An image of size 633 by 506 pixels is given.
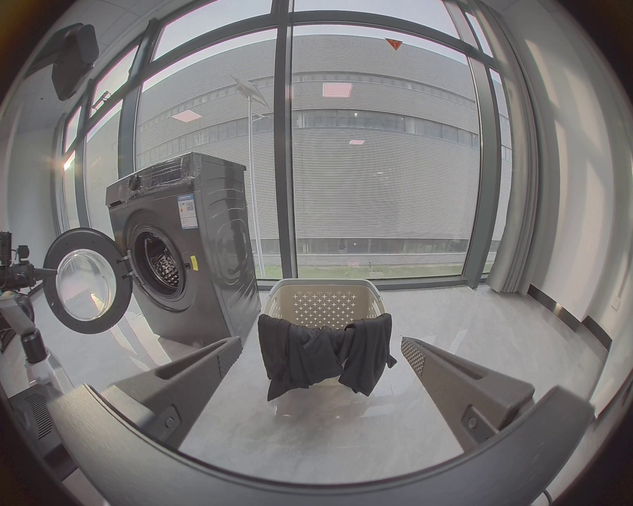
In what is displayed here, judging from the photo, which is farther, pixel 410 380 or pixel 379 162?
pixel 379 162

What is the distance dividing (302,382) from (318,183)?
3.391 feet

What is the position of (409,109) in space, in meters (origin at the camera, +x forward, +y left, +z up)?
(0.829, -0.608, 0.944)

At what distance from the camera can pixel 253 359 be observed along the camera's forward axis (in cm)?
67.6

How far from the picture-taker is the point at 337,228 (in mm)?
1143

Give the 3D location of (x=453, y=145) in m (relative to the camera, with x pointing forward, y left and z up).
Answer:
(0.892, -0.979, 0.772)

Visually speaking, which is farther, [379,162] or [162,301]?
[379,162]

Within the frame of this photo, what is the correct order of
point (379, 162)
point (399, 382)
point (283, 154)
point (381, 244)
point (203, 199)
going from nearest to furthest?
point (203, 199), point (399, 382), point (283, 154), point (379, 162), point (381, 244)

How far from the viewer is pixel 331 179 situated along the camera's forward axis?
1033 millimetres

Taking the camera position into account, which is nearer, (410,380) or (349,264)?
(410,380)

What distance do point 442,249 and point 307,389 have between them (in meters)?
1.318

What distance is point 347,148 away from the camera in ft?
3.152

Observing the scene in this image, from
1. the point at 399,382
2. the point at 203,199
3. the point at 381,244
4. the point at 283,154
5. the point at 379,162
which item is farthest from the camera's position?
the point at 381,244

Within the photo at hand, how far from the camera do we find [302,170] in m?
1.020

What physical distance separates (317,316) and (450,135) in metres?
1.467

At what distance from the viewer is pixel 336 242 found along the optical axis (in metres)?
1.176

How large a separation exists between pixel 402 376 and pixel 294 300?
0.558m

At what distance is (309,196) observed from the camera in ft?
3.531

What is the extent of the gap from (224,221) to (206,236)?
12.9 centimetres

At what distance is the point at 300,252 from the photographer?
1209mm

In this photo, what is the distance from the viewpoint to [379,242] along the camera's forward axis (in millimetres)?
1166

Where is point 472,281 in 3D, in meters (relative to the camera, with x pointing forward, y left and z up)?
(1.103, -1.281, -0.234)

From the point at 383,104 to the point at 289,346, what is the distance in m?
1.362
